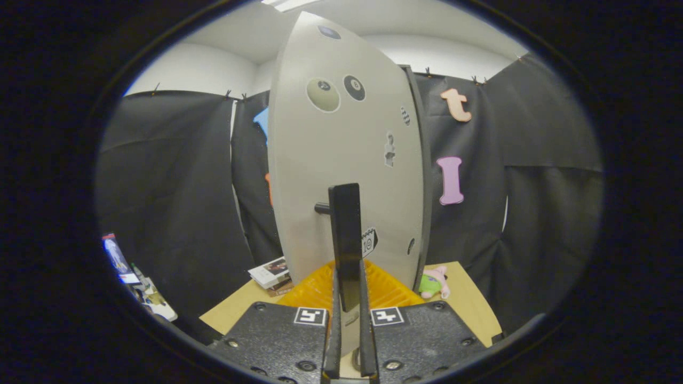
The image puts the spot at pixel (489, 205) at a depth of 37.9 cm.
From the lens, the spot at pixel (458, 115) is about 36.3 cm away.
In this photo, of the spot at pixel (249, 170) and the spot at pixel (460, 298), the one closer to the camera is the spot at pixel (460, 298).
